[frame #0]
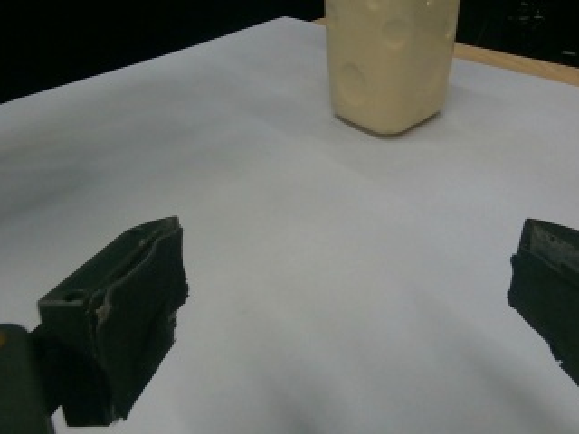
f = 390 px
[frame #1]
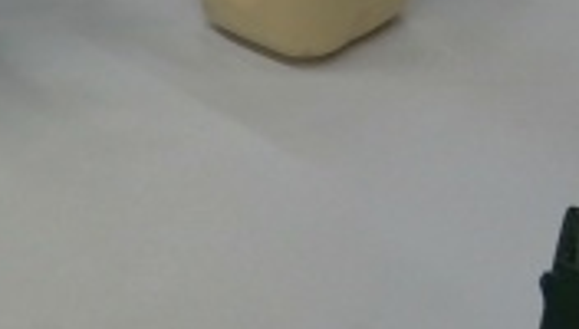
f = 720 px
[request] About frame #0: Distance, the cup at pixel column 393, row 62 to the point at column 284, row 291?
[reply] approximately 0.181 metres
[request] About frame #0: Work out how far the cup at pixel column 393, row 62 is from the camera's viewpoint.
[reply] approximately 0.277 metres
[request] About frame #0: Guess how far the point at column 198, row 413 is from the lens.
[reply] approximately 0.171 metres
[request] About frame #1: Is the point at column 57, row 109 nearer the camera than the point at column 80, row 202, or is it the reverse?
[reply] the point at column 80, row 202
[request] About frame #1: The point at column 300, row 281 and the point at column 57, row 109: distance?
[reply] approximately 0.145 metres
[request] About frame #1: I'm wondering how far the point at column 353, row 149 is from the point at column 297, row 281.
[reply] approximately 0.073 metres
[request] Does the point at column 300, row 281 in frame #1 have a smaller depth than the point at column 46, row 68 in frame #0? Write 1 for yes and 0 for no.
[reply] 1
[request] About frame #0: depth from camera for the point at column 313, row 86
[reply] approximately 0.417 metres
